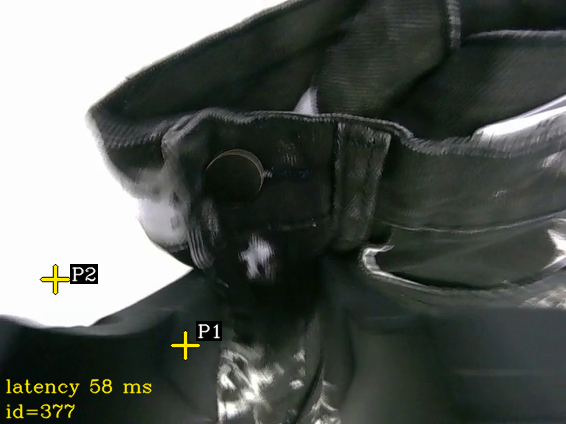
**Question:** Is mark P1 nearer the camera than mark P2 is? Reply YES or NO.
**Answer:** YES

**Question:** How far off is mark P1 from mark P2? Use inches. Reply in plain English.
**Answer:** Roughly 4.1 in in a straight line.

